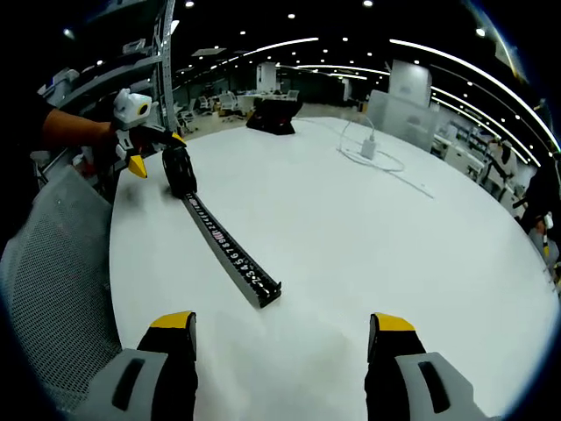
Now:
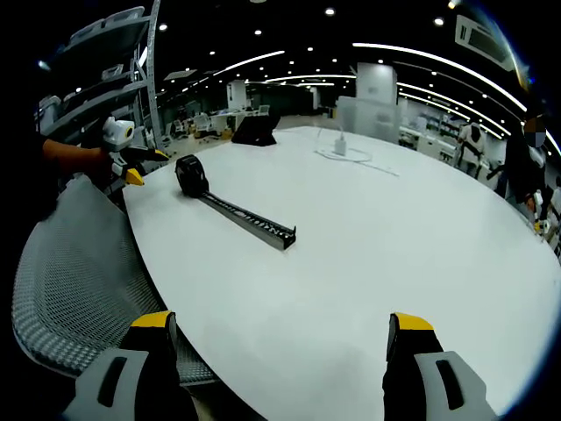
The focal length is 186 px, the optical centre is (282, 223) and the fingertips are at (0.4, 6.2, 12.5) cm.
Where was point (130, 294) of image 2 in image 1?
[92, 300]
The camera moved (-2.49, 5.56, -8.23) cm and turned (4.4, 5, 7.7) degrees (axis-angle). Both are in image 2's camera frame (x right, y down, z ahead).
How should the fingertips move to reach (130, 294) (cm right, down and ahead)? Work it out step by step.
Same point in image 1: (92, 300)
Lens distortion: too large to triangulate
Depth by eye ~ 15.5 cm
Right of the camera ~ -18.3 cm
Down from the camera ~ 8.5 cm
Offset = (right, down, depth) - fingertips = (-18.3, 8.5, 15.5) - (0.4, 6.2, 12.5) = (-18.7, 2.3, 3.0) cm
Is that point where the fingertips would close? no
